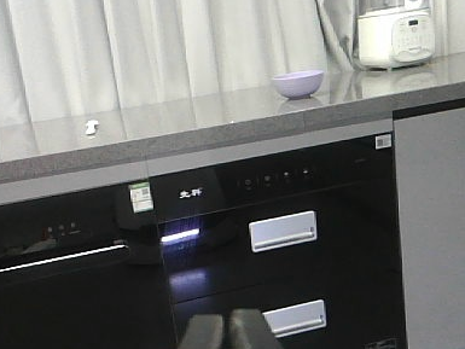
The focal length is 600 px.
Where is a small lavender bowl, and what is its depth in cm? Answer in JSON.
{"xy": [296, 85], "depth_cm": 149.3}
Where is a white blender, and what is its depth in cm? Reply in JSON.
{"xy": [395, 24], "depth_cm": 178.7}
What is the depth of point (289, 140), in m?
1.376
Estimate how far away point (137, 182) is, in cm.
132.5
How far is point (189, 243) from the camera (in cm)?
138.9
